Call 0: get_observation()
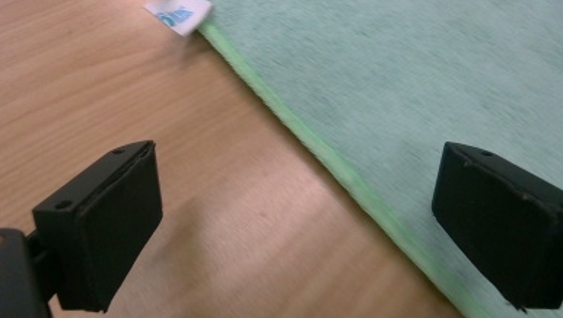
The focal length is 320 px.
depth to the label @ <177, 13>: 15.1 centimeters.
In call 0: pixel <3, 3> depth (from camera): 16.3 centimeters.
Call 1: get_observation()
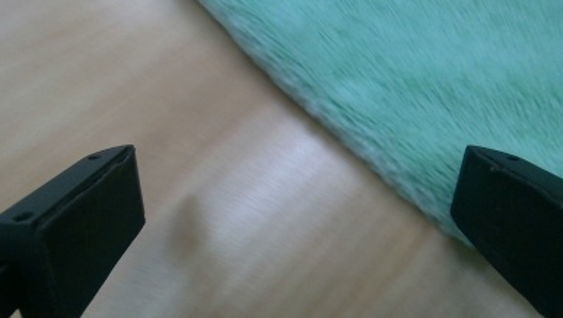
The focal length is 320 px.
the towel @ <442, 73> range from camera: 10.7 centimeters.
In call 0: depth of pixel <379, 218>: 11.3 centimeters.
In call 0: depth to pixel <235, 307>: 10.0 centimeters.
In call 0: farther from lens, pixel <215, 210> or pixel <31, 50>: Pixel <31, 50>.
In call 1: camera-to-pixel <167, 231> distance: 11.0 centimeters.
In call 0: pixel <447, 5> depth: 16.2 centimeters.
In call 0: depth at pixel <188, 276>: 10.4 centimeters.
